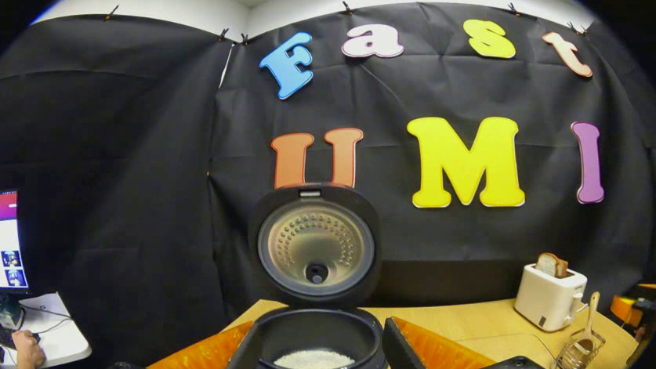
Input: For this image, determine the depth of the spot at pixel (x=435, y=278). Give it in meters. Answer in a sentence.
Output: The spot at pixel (x=435, y=278) lies at roughly 0.615 m from the camera.
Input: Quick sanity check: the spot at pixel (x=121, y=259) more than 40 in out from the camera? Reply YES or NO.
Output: NO
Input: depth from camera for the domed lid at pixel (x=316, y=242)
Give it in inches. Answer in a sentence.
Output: From where the picture was taken, the domed lid at pixel (x=316, y=242) is about 15.1 in away.
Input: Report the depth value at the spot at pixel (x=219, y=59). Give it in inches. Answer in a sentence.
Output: Looking through the camera, the spot at pixel (x=219, y=59) is about 39.1 in away.
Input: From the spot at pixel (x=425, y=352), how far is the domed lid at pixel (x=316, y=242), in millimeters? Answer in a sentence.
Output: The distance from the spot at pixel (x=425, y=352) to the domed lid at pixel (x=316, y=242) is 307 mm.
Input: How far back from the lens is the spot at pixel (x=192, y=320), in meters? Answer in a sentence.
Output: The range from the camera to the spot at pixel (x=192, y=320) is 0.695 m.
